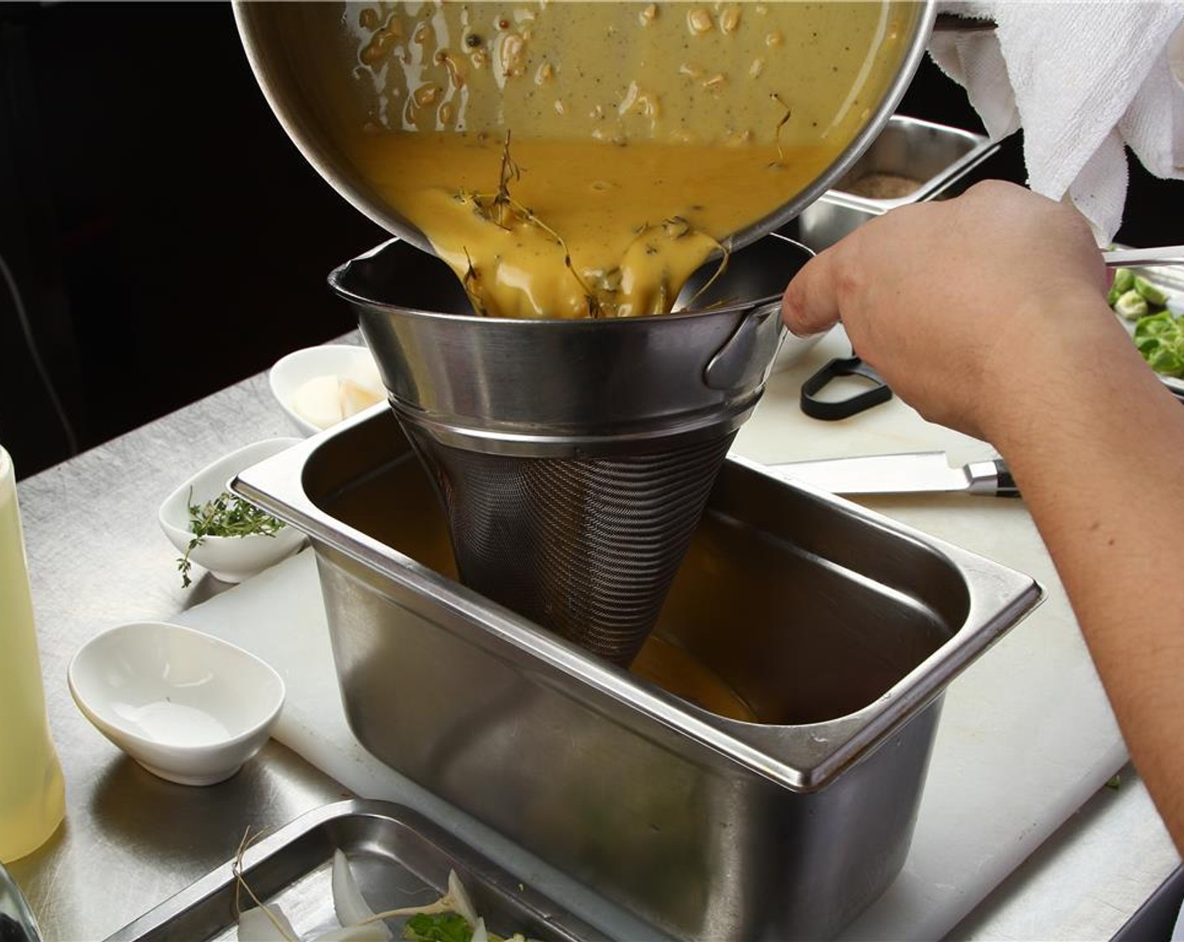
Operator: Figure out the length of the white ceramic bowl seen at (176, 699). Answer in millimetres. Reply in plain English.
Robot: close to 101mm
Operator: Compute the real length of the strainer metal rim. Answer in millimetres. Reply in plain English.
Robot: 188mm, roughly.
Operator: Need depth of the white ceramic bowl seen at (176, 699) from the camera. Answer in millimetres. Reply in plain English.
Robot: 1019mm, roughly.
